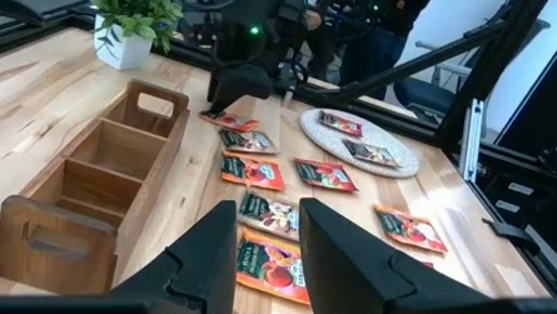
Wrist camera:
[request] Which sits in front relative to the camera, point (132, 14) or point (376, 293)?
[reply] point (376, 293)
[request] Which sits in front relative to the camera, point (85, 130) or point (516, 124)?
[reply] point (85, 130)
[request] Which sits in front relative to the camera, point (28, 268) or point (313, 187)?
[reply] point (28, 268)
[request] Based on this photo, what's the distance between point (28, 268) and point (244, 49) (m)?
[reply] about 0.31 m
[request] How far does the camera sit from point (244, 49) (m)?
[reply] about 0.46 m
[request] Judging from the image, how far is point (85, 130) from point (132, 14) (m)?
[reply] about 0.29 m
